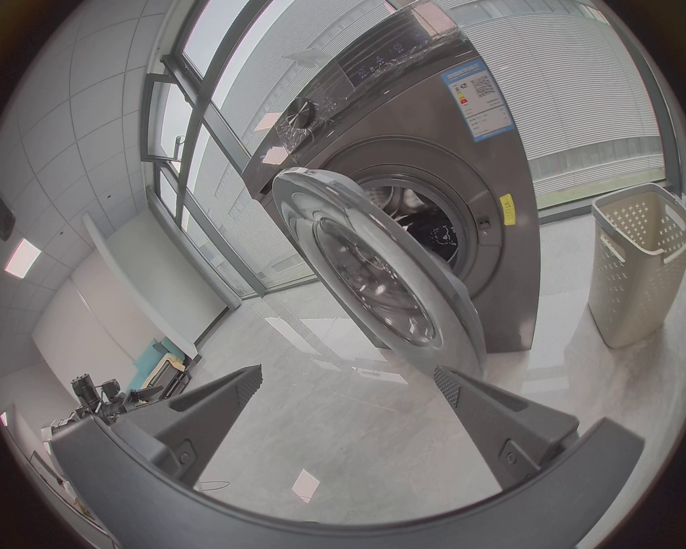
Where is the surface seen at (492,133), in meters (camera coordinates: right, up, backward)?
(0.211, 0.200, -0.179)

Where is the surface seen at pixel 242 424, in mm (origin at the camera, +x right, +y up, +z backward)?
(-584, -867, -808)

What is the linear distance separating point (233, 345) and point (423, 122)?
7.814ft

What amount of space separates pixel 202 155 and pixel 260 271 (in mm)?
1615

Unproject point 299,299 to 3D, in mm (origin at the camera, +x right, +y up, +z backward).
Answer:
(-434, -251, -1789)

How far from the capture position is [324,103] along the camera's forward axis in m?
0.245

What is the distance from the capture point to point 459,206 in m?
0.282

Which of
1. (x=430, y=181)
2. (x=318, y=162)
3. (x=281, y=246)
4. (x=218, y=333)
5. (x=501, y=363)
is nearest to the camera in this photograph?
(x=430, y=181)

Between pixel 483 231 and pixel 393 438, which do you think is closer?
pixel 483 231

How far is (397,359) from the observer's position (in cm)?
69.1

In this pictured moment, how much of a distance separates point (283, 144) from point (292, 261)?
1689 mm

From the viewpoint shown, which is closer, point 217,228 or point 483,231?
point 483,231

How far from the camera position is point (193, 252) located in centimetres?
301.2

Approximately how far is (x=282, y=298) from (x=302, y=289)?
327mm

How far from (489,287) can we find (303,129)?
0.498 meters

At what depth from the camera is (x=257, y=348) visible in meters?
1.460

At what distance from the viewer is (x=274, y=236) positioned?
1.798 meters

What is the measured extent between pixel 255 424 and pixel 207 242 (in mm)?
3064

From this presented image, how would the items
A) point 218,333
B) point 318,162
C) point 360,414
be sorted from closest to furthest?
point 318,162 < point 360,414 < point 218,333

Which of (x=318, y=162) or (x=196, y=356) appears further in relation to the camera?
(x=196, y=356)

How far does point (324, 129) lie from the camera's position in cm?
27.9

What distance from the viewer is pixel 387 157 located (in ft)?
0.930

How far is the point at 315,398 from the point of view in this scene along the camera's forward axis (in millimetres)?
743
